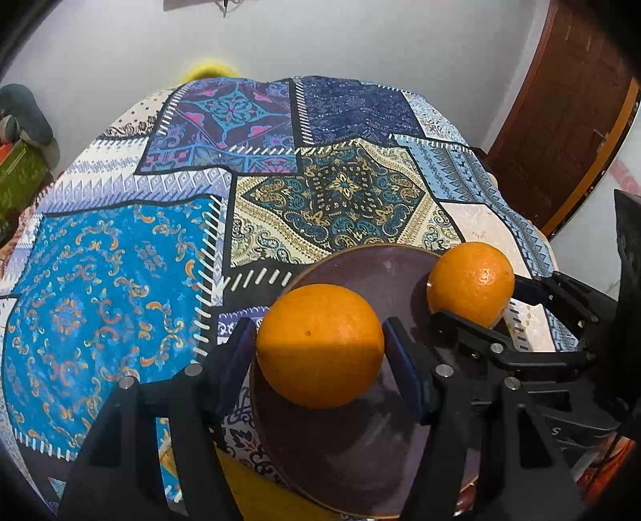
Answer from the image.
Q1. Which of the surface at [415, 308] or the surface at [269, 407] is the shorter distance from the camera?
Options: the surface at [269, 407] | the surface at [415, 308]
A1. the surface at [269, 407]

Q2. Seen from the camera, which is farther off, the surface at [311, 201] or the surface at [285, 271]?
Options: the surface at [285, 271] | the surface at [311, 201]
A2. the surface at [311, 201]

Q3. please estimate depth for the surface at [213, 178]
Options: 23 cm | 42 cm
A3. 23 cm

Q4. Depth order question: does the surface at [372, 170] come after the surface at [332, 47] going away from the camera?
Options: No | Yes
A4. No

